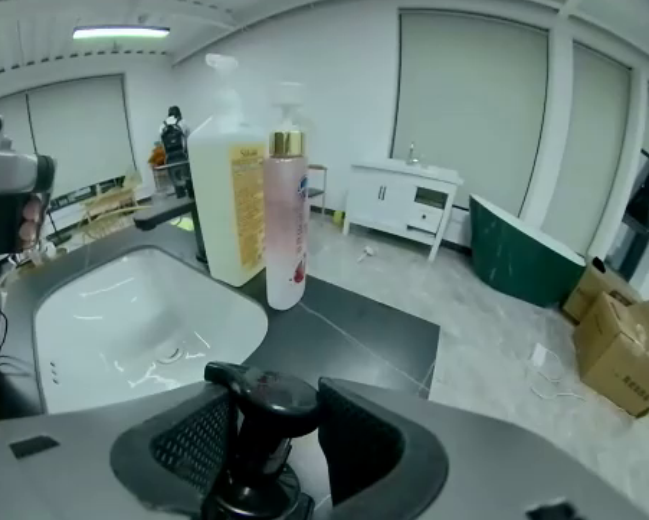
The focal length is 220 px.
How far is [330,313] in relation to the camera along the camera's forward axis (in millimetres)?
287

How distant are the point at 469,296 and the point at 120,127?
5.448 meters

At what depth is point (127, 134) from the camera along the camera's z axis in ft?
8.602

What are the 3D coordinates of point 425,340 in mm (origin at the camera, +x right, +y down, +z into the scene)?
(131, 100, 263)

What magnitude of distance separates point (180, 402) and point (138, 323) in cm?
45.7

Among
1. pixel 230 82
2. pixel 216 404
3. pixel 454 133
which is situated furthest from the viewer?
pixel 230 82

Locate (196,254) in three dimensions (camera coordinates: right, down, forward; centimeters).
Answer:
(-24.7, -1.4, 37.5)

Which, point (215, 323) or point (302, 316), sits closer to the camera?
point (302, 316)

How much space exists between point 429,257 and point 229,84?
145.76 inches

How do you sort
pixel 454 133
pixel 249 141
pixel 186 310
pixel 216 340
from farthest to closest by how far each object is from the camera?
pixel 454 133 → pixel 186 310 → pixel 216 340 → pixel 249 141

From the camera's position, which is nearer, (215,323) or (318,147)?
(215,323)

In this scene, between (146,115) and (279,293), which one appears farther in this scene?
(146,115)

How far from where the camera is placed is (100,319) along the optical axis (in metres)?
0.290

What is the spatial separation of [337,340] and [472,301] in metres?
1.820

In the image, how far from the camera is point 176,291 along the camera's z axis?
0.381 metres

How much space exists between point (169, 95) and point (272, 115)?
2520 millimetres

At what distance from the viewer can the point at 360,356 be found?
234mm

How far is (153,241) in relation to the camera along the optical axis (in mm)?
431

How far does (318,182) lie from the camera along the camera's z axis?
8.472 ft

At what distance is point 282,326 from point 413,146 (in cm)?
259.1

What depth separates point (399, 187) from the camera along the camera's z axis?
79.34 inches

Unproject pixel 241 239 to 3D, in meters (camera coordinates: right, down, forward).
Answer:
(-0.111, -0.028, 0.277)

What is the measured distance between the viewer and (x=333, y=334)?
0.257 meters
